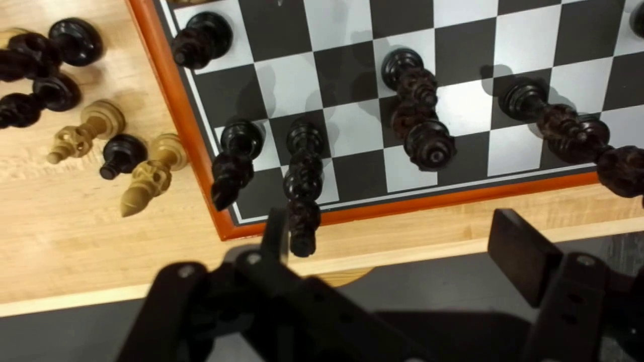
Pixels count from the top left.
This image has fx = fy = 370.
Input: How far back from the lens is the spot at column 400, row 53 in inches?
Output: 9.5
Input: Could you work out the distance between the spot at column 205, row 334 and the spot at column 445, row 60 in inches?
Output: 8.7
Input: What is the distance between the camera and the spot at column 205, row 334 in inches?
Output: 4.2
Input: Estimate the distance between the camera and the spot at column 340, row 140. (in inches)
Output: 10.7
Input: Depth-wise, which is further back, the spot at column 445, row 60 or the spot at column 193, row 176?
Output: spot at column 193, row 176
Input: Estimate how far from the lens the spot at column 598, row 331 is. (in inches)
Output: 3.2
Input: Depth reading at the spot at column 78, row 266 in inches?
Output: 14.1
